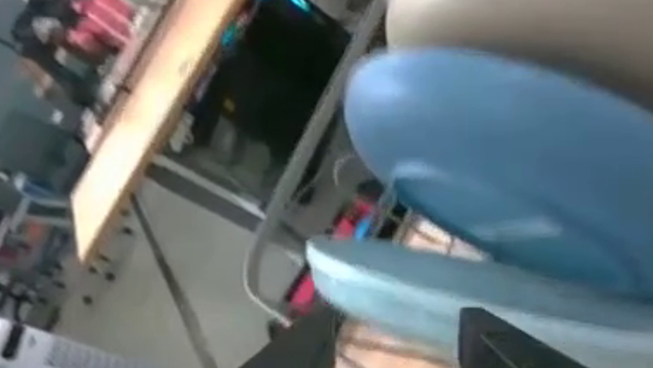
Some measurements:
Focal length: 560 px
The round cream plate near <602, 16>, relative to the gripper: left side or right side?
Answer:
Right
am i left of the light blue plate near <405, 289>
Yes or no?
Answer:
Yes
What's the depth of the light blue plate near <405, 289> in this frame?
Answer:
20.1 centimeters
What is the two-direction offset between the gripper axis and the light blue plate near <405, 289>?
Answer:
Right 1.0 centimeters; down 3.2 centimeters
